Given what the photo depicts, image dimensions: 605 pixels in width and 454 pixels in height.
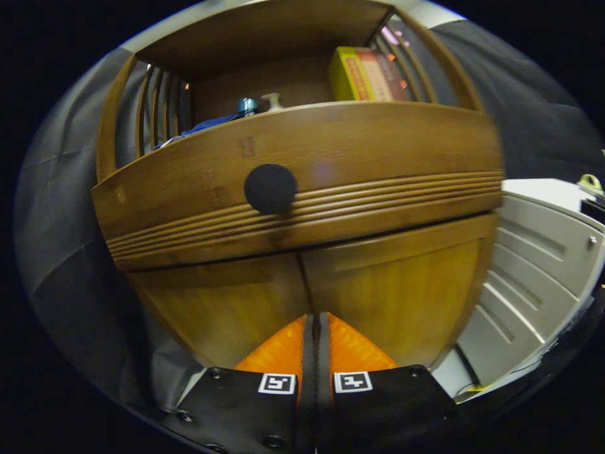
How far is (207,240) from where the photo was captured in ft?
0.60

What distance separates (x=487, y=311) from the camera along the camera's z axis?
0.29 metres

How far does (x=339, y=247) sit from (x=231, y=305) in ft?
0.47

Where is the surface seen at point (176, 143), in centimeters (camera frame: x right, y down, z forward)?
(-11.8, -9.0, 15.6)

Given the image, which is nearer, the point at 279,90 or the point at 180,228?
the point at 180,228

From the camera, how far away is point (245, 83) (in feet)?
1.61

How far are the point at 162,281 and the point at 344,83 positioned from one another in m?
0.55

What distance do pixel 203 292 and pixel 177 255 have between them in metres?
0.06

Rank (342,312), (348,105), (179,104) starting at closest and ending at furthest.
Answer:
(348,105)
(342,312)
(179,104)

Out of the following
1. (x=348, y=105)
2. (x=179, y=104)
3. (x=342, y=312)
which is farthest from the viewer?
(x=179, y=104)

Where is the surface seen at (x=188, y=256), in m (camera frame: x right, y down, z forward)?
(-0.114, 0.032, 0.187)

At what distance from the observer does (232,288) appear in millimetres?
204

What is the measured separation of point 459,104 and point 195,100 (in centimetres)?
72.4

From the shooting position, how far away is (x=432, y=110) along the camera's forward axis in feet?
0.48

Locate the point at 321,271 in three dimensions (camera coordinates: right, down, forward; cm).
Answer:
(1.7, 4.8, 19.5)

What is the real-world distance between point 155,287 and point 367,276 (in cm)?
25.3

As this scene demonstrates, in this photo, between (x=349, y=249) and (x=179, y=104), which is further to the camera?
(x=179, y=104)

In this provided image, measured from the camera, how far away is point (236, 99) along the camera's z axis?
504 mm

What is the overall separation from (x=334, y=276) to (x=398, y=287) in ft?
0.25

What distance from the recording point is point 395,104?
14.7cm

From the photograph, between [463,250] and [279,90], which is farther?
[279,90]

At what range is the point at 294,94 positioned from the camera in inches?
19.67

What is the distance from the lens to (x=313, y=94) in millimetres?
497
